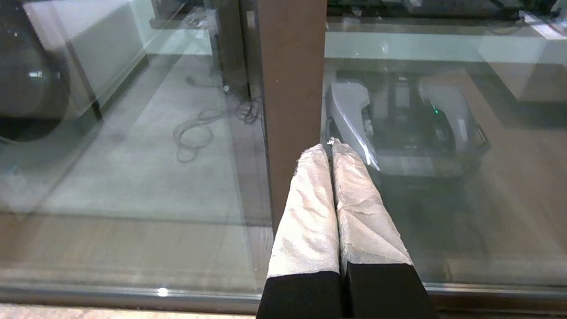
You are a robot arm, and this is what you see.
Tell me the distance from the viewpoint to the bottom track located at (119, 295). Answer in a sentence.
Answer: Looking through the camera, the bottom track located at (119, 295) is about 36.1 inches away.
From where this photo was taken, how far away is the surface at (102, 300)? Answer in a sentence.
Answer: The z-distance from the camera to the surface at (102, 300) is 36.4 inches.
What's the camera's distance to the surface at (305, 35)? Answer in a sentence.
Answer: The camera is separated from the surface at (305, 35) by 14.4 inches.
